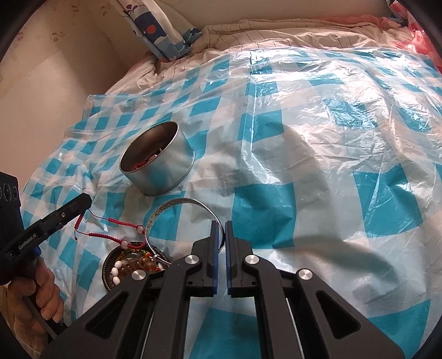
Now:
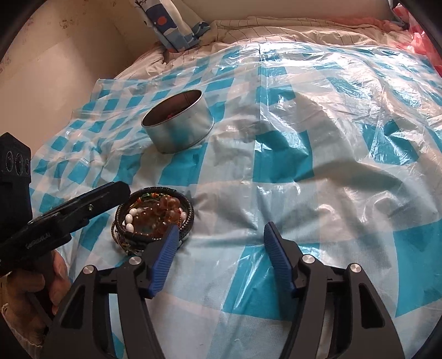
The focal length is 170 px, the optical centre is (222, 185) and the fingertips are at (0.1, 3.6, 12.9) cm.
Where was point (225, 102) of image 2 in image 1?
[207, 132]
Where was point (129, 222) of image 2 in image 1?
[115, 275]
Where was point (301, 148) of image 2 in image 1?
[284, 209]
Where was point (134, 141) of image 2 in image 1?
[119, 177]
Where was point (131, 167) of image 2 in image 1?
[117, 207]
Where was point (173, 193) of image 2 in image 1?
[152, 250]
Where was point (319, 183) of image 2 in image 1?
[298, 256]
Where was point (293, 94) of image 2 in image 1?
[281, 127]
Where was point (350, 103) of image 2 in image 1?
[350, 140]
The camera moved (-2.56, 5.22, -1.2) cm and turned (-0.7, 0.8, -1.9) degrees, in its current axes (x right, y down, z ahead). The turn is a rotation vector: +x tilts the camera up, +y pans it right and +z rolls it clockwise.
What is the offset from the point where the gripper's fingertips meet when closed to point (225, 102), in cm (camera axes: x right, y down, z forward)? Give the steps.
Same point in image 1: (207, 132)
Lens distortion: too large to triangulate
Estimated depth ≈ 24.7 cm
Right of the camera ≈ 0.5 cm
Down from the camera ≈ -13.0 cm
Offset = (right, down, depth) − fingertips = (0.5, -13.0, 24.7) − (0.1, 3.6, 12.9) = (0.4, -16.6, 11.8) cm
Between the fingers? no
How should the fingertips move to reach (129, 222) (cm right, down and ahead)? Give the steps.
Same point in image 1: (115, 275)
Lens distortion: too large to triangulate
Estimated depth ≈ 14.5 cm
Right of the camera ≈ -9.0 cm
Down from the camera ≈ 3.6 cm
Offset = (right, down, depth) − fingertips = (-9.0, 3.6, 14.5) − (0.1, 3.6, 12.9) = (-9.1, 0.0, 1.6) cm
Between the fingers? no
